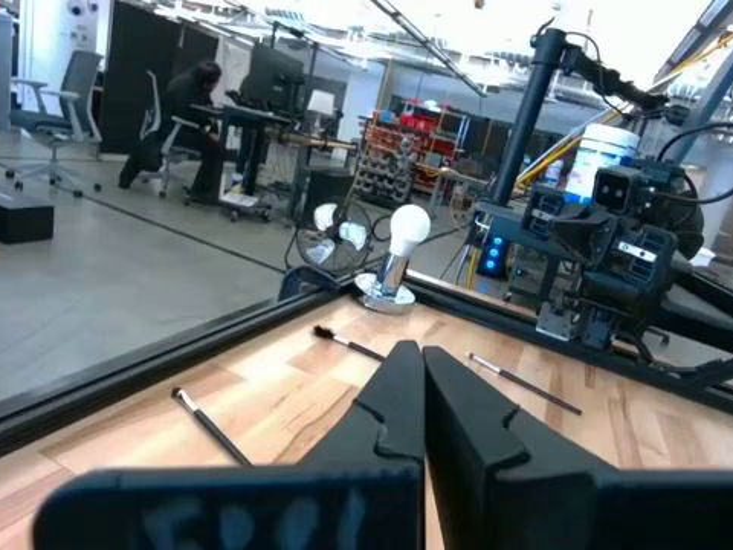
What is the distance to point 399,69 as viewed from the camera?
3.681m

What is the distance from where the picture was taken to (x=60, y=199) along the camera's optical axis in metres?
2.676

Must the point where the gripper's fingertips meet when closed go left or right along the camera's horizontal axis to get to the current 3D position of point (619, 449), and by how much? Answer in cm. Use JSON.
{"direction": "right", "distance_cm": 19.4}

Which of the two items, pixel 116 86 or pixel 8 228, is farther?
pixel 116 86

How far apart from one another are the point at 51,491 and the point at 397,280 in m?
0.403

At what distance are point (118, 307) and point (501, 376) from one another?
5.609 feet

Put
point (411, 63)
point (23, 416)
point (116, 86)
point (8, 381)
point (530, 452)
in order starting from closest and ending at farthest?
1. point (530, 452)
2. point (23, 416)
3. point (8, 381)
4. point (116, 86)
5. point (411, 63)

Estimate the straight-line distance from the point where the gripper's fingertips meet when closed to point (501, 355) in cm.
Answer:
41.6

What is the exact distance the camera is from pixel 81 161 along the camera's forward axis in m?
3.475

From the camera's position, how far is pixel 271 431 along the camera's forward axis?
328mm

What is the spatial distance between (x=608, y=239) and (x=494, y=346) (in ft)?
0.528

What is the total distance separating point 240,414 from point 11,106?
151.44 inches

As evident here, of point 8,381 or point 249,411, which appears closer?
point 249,411

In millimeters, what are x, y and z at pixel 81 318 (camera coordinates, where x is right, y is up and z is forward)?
(-973, -149, 1711)

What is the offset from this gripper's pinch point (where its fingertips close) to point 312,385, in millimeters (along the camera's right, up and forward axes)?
(-55, -66, 275)

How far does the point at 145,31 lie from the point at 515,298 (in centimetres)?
337.4

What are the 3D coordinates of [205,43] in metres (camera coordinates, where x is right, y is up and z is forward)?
(-1.116, 1.608, 3.468)

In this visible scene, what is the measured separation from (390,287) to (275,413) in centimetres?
26.7

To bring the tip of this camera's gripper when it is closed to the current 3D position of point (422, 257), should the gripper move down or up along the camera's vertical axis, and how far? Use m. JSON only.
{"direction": "up", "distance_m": 0.046}

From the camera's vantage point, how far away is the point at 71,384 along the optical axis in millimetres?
324

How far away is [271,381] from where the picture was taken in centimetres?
37.6

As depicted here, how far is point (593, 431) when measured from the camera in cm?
41.1

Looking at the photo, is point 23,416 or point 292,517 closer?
point 292,517

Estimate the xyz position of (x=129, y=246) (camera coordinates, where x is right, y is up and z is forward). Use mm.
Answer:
(-1101, 131, 2327)

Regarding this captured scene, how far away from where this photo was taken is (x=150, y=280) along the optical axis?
207.9 centimetres

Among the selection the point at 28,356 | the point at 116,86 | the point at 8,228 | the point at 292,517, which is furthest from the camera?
the point at 116,86

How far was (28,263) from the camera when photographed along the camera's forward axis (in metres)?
1.987
